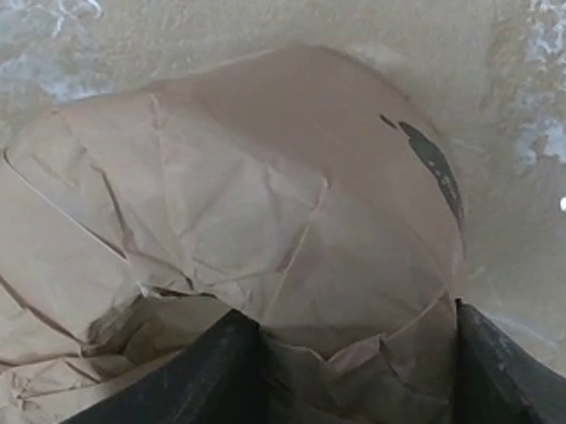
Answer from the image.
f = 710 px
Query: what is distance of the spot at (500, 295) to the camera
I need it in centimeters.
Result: ~23.1 cm
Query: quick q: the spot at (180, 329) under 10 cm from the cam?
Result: no
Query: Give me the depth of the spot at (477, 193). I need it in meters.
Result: ~0.224 m
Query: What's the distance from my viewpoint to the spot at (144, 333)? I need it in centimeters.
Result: ~14.2 cm
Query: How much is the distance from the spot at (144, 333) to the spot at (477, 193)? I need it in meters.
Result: ~0.125 m
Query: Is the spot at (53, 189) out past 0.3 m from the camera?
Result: no
